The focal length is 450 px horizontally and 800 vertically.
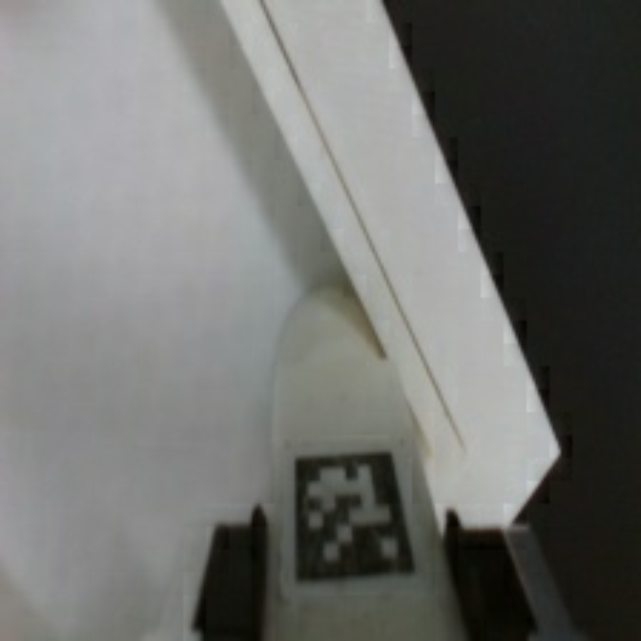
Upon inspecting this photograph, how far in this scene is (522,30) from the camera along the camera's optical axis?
0.133 m

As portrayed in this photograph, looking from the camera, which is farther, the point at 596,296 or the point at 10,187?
the point at 596,296

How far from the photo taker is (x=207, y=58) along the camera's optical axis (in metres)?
0.126

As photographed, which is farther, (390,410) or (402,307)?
(402,307)

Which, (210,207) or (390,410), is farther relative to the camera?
(210,207)

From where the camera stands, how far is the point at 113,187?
0.430ft

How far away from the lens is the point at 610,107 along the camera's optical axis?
13.8 centimetres

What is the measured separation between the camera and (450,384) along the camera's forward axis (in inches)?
4.76

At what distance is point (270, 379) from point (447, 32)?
79mm

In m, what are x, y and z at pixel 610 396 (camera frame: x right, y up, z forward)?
(0.099, -0.016, 0.157)

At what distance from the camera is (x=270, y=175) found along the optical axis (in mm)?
133

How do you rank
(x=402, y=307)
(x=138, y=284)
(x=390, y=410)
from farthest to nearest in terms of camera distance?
(x=138, y=284)
(x=402, y=307)
(x=390, y=410)

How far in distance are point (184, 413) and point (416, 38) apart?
96 millimetres

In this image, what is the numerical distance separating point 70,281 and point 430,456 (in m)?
0.109

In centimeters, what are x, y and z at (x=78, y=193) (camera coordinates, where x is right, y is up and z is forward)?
(-7.1, 2.0, 13.1)

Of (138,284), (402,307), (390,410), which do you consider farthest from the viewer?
(138,284)

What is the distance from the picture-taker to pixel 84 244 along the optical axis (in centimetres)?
13.4

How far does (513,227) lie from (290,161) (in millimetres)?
72

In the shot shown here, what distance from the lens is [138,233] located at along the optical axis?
13.4cm

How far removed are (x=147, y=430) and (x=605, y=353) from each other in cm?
15.3

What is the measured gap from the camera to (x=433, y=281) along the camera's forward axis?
11.5 cm

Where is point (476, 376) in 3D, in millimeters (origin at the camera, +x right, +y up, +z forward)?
(41, -9, 121)

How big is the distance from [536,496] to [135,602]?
0.143m
